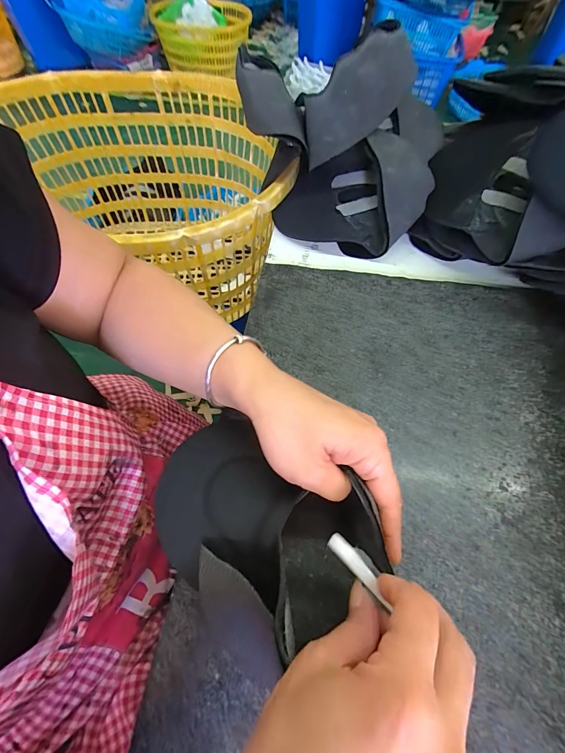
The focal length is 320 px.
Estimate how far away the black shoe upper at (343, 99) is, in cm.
42.8
